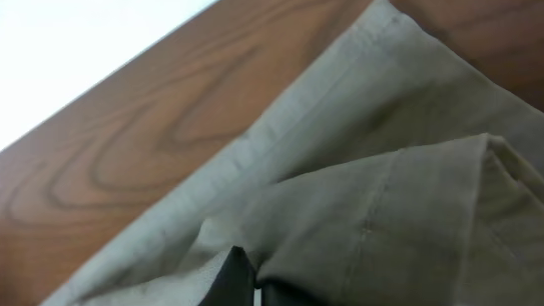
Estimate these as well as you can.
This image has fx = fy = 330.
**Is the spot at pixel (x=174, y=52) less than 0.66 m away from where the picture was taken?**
yes

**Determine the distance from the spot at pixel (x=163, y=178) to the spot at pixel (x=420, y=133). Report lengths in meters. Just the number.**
0.179

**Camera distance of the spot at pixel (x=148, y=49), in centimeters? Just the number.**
29.9

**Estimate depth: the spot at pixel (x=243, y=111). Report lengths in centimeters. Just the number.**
21.4

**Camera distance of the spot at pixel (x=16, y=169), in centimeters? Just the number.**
41.9

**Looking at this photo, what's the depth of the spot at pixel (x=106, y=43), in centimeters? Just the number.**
28.0

